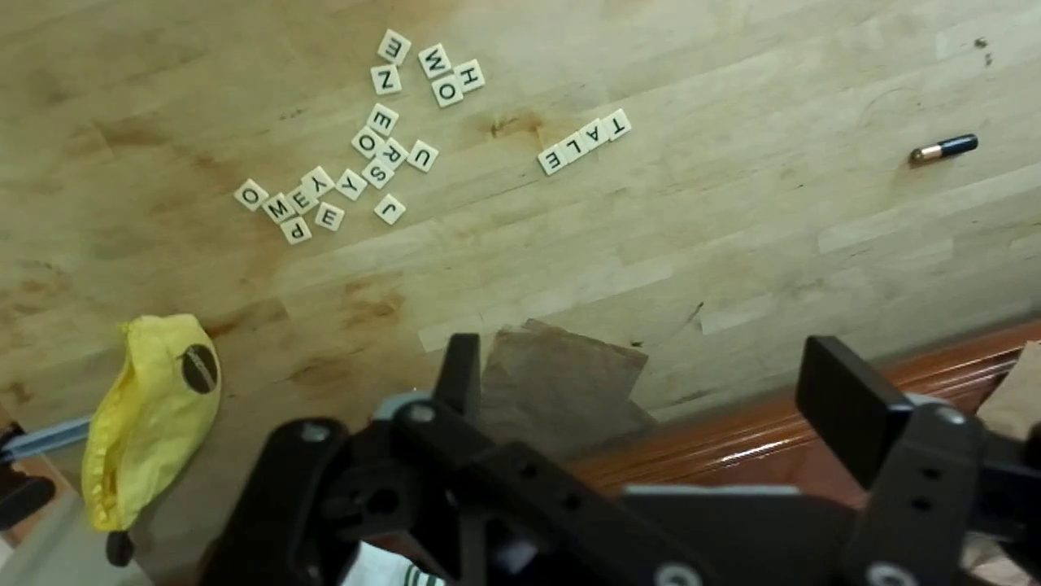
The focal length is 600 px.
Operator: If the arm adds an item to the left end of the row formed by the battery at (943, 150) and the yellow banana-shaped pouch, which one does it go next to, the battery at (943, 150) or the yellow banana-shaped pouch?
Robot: the yellow banana-shaped pouch
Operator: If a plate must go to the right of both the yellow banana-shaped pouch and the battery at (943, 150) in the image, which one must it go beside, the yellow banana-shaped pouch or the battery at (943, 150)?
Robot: the battery
